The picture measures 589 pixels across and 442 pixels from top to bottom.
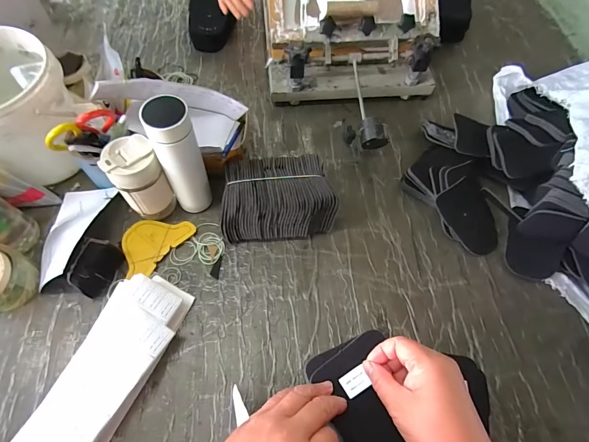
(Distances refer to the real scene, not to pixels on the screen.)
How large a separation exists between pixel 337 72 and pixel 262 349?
1.950ft

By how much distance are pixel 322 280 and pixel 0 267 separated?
498mm

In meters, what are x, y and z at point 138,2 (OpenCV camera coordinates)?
(-0.423, -0.591, 0.872)

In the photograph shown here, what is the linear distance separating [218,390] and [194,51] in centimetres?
75.9

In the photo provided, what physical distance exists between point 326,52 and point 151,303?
0.578 m

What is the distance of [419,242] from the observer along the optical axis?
619mm

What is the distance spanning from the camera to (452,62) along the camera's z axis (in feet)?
2.749

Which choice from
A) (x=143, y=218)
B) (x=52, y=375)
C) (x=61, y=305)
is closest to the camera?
(x=52, y=375)

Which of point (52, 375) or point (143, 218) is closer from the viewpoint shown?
point (52, 375)

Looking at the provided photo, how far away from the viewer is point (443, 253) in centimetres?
60.9

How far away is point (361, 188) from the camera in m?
0.668

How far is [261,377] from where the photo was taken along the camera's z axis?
0.499 metres

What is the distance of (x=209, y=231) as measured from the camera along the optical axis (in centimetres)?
60.2

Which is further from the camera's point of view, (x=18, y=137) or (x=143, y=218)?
(x=143, y=218)

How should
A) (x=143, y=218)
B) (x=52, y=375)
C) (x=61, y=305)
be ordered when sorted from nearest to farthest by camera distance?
(x=52, y=375) → (x=61, y=305) → (x=143, y=218)

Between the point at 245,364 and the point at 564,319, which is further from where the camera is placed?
the point at 564,319

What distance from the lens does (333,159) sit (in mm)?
698

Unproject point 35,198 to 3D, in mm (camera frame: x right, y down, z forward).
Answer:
(-458, -40, 563)

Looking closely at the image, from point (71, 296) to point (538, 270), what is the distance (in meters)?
0.793

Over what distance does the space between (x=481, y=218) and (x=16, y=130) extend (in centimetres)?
79.0

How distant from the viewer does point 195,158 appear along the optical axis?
0.508 m

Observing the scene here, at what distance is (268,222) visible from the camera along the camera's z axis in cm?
54.9

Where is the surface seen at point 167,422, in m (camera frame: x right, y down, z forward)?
(-0.182, 0.286, 0.462)
